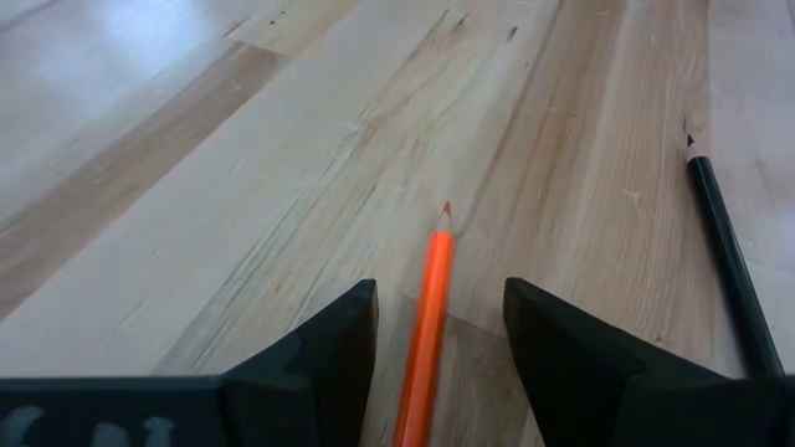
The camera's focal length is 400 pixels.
> If the orange pencil at 437,281 tows the dark pencil at 760,355 behind it, which way is the pair heading in the image, right or left?
left
> After swapping the dark pencil at 760,355 with the orange pencil at 437,281, is the dark pencil at 760,355 on the left or right side of the orange pencil at 437,281, as seen by the camera?
left
> In a y-up frame laid over the photo, is the y component of the offset vector from the dark pencil at 760,355 toward the orange pencil at 437,281 positive or negative?
positive
